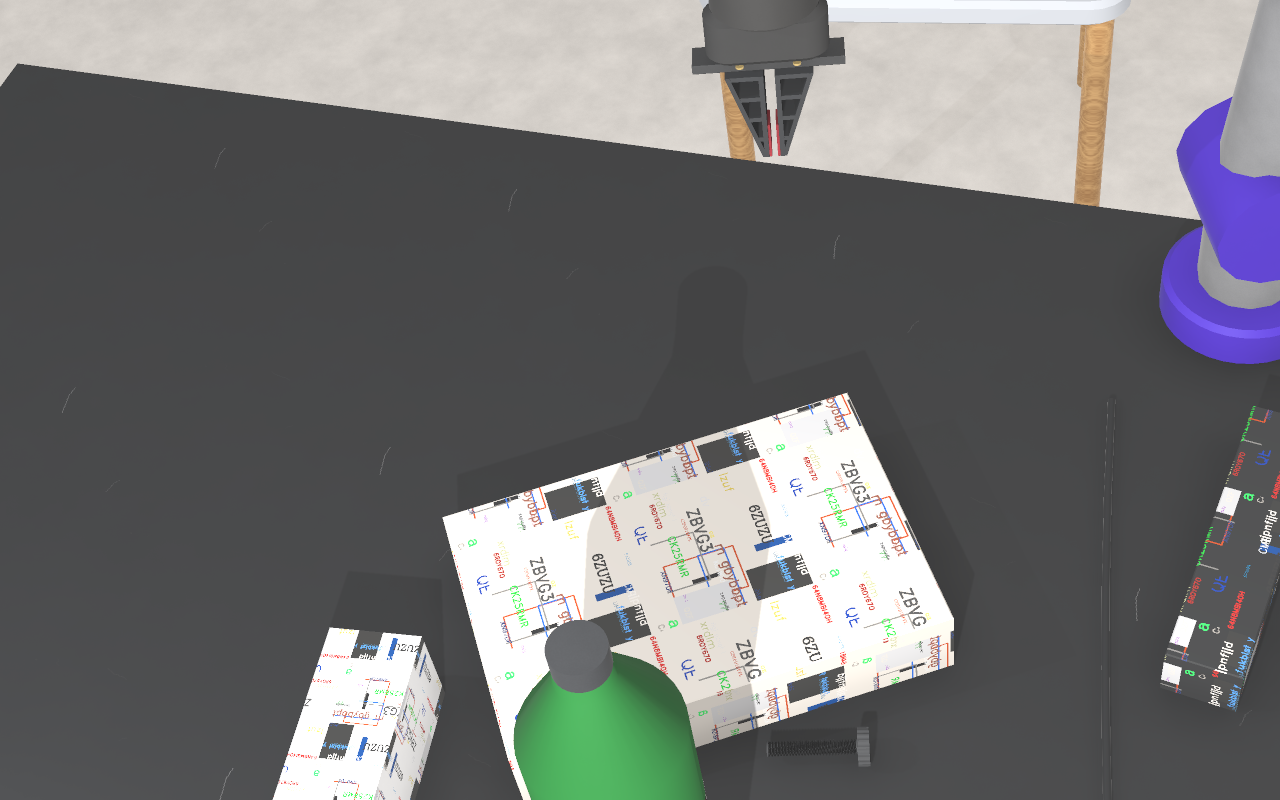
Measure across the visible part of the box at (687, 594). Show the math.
Real span ≈ 28.3 cm
Edge pixels: (481, 660), (909, 525)
Apparent span = sqrt((909 - 481)^2 + (660 - 525)^2) = 449 px
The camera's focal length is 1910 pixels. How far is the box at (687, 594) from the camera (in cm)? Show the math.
Distance = focal length * real span / apparent span = 1910 * 28.3 / 449 = 120.4 cm
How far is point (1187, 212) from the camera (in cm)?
230.1
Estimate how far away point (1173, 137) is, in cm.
238.3
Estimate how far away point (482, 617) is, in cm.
120.6
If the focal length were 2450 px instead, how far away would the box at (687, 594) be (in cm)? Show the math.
Distance = focal length * real span / apparent span = 2450 * 28.3 / 449 = 154.4 cm
